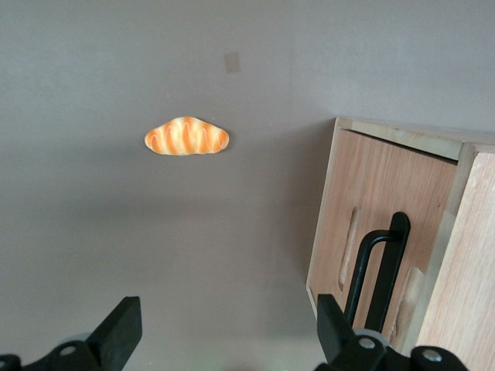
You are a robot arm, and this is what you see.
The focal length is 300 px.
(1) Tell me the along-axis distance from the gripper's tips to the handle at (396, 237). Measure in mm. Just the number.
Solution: 117
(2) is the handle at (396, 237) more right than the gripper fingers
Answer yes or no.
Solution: yes
